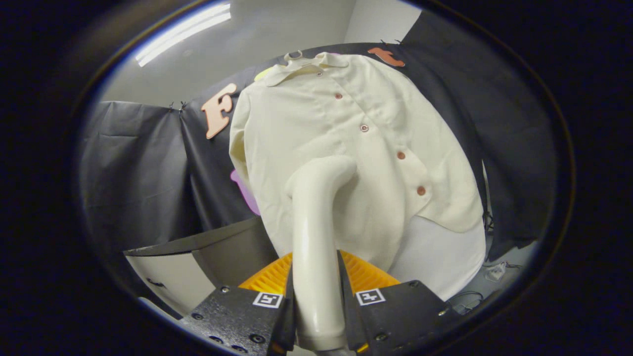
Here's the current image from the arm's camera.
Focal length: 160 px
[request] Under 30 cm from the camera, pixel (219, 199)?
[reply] No.
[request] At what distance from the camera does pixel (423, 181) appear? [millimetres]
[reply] 221 mm.
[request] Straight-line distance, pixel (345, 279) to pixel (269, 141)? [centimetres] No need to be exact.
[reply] 27 cm.
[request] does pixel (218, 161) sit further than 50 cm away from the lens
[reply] Yes.
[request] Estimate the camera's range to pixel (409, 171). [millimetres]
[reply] 229 mm.
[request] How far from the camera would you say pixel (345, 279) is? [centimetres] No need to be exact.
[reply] 9 cm.
